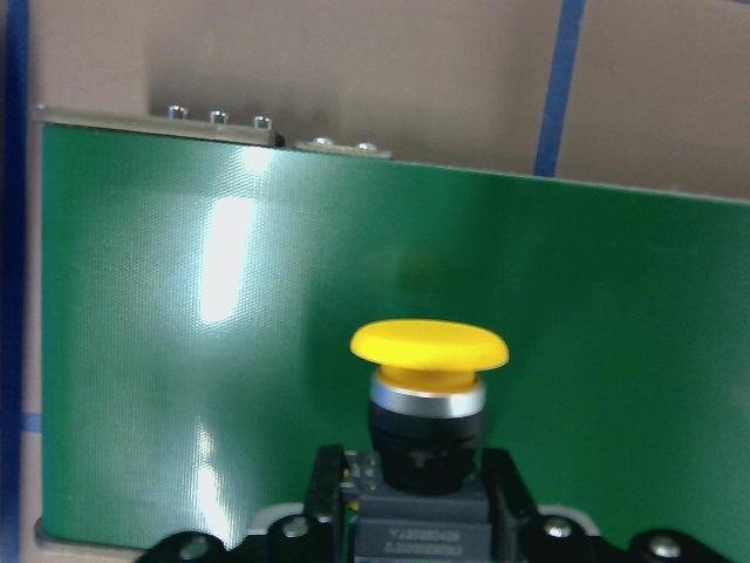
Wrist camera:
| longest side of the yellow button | 42 mm |
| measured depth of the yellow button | 138 mm |
